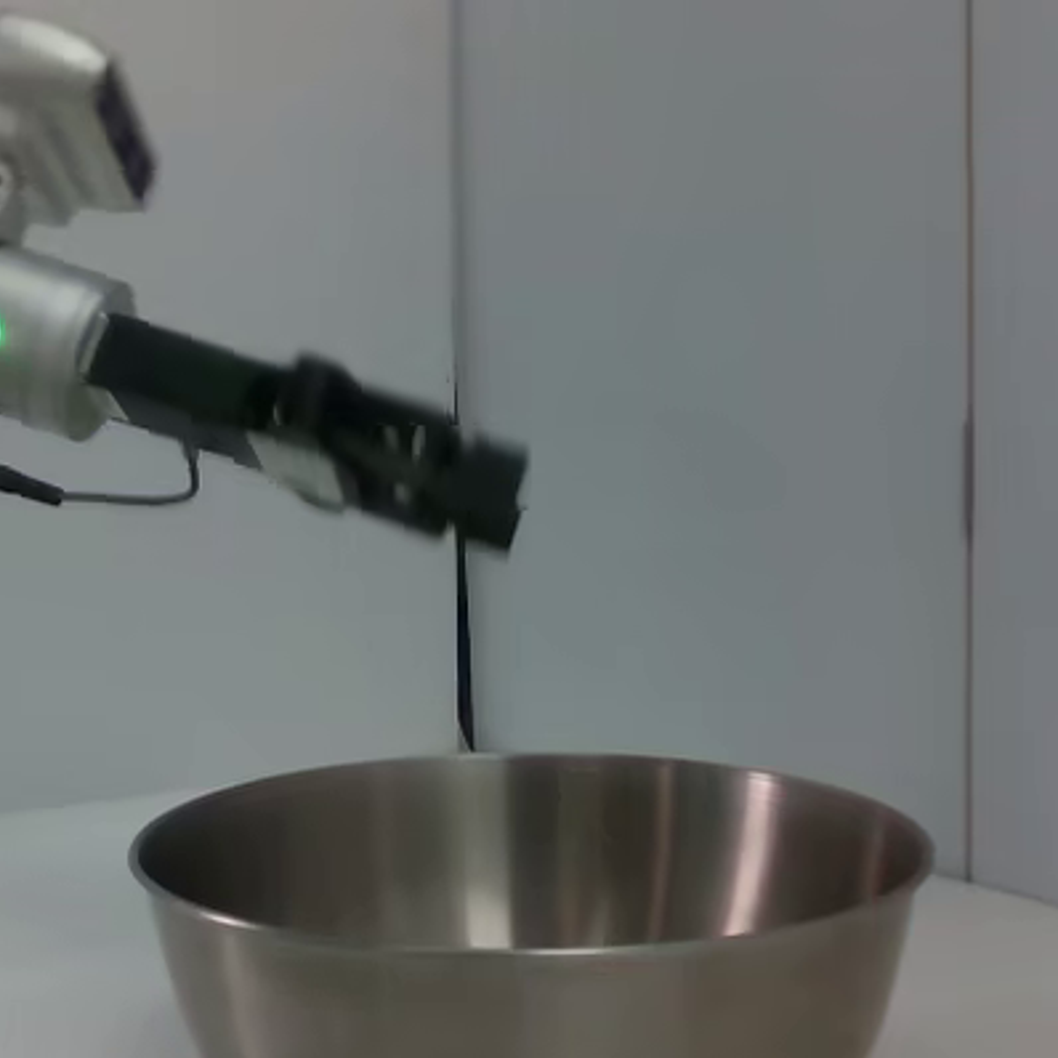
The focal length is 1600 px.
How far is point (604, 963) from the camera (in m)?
0.370
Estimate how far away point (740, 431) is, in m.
0.823
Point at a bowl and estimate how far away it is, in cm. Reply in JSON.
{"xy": [503, 995], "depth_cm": 37.3}
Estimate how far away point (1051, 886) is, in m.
0.689
